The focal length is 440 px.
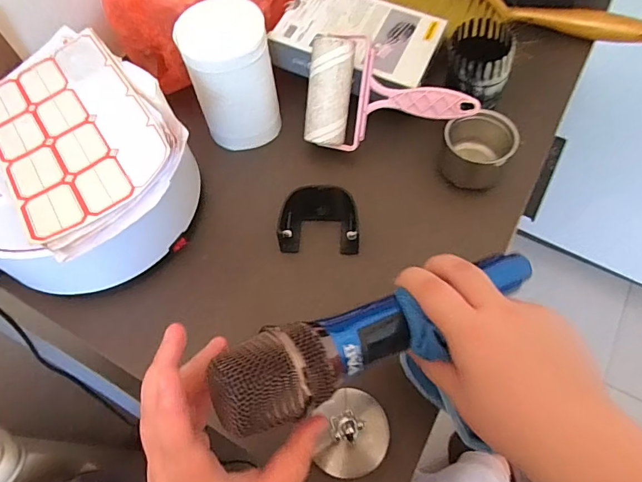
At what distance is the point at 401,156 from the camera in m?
0.45

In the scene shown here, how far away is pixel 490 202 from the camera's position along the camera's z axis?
0.44 meters

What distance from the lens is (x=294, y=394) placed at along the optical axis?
0.723 feet

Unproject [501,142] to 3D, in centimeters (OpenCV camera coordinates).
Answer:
(18.2, -9.9, 44.8)

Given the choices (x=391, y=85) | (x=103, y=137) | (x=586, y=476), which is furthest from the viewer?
(x=391, y=85)

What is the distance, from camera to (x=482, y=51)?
43.0cm

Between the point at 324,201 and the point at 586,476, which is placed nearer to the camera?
the point at 586,476

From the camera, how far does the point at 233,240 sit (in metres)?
0.43

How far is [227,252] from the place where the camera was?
426 mm

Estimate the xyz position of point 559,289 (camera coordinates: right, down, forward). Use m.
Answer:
(0.684, 0.138, 1.275)

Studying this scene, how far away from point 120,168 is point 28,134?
10.1cm

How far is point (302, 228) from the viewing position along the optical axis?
43.9 cm

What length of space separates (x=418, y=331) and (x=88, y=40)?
39.1 cm

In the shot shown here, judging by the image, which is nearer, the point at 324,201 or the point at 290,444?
the point at 290,444

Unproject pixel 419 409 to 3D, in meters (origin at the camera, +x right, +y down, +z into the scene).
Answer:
(0.077, 0.131, 0.345)

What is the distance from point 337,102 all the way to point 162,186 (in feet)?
0.66

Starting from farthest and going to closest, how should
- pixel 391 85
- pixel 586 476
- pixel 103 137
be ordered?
pixel 391 85 → pixel 103 137 → pixel 586 476

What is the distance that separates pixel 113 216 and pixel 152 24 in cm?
26.4

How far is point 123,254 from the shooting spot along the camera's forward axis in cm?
39.4

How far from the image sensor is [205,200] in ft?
1.47

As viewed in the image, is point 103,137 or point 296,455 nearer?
point 296,455

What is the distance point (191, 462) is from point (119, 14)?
473 mm

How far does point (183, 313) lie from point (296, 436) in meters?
0.19
